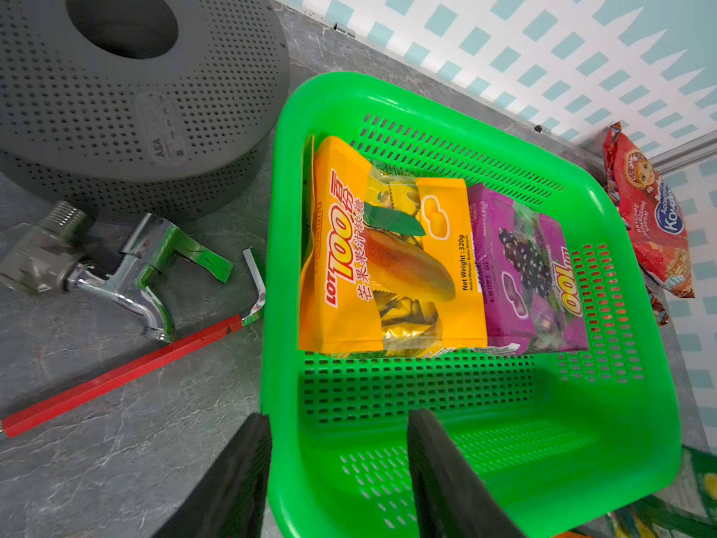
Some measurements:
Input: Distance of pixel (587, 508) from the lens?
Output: around 8.1 inches
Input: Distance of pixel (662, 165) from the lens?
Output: around 26.8 inches
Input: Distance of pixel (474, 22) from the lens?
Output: around 15.5 inches
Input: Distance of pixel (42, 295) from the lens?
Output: around 6.6 inches
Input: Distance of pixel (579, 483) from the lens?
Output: around 8.6 inches
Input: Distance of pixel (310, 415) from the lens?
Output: around 9.0 inches
